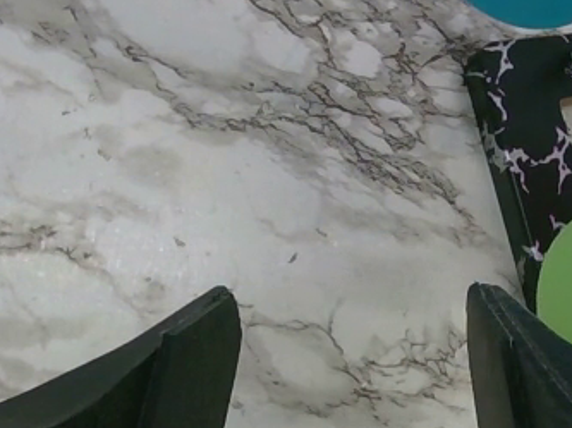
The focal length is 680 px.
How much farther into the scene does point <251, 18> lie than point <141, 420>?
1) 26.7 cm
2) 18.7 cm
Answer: 1
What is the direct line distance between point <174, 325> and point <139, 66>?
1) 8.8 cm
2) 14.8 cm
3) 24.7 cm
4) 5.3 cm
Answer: 3
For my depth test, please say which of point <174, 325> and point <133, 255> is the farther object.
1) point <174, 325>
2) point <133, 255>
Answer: 2
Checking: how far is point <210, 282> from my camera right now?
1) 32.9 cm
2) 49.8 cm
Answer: 1
